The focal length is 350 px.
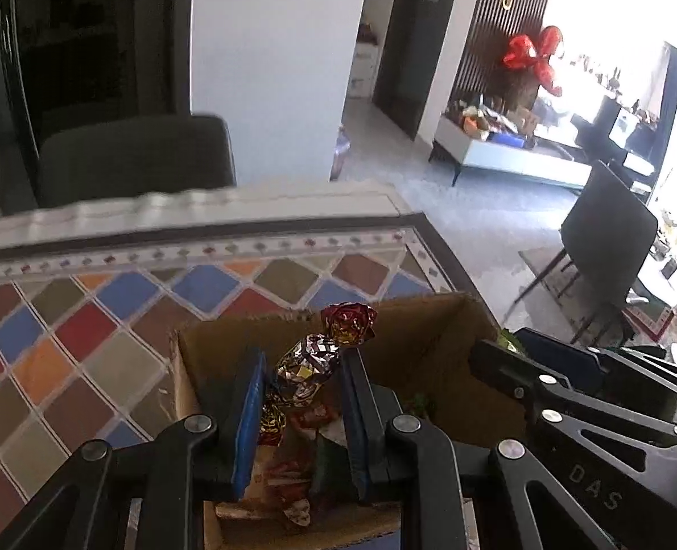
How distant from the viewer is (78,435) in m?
0.247

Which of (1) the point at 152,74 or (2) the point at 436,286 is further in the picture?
(1) the point at 152,74

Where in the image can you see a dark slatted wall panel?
[510,14]

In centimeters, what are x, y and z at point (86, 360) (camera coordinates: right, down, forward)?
(-27.3, 9.7, 30.3)

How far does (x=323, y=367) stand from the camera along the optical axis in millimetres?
119

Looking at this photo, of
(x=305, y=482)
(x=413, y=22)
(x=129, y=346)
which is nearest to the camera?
(x=305, y=482)

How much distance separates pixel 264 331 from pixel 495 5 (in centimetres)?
260.2

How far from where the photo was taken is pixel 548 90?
1928mm

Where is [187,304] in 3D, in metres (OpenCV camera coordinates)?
(-0.179, 0.036, 0.389)

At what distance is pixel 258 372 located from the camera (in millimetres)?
103

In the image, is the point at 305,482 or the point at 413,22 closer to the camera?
the point at 305,482

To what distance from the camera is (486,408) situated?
261 millimetres

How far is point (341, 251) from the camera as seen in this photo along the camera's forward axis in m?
0.506

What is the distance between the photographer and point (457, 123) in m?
2.126

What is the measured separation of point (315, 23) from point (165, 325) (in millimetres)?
1140

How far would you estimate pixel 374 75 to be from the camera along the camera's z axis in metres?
3.105

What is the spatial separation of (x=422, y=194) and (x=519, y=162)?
0.906 m

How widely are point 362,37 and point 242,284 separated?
3.444m
